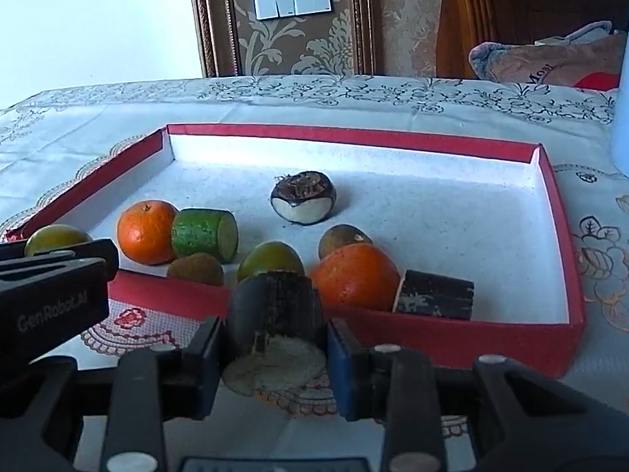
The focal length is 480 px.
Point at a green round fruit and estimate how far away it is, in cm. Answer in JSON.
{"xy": [271, 257], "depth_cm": 24.0}
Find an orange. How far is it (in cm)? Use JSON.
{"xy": [145, 224], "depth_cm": 28.2}
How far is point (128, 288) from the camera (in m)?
0.25
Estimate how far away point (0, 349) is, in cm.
9.3
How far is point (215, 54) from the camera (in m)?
0.96
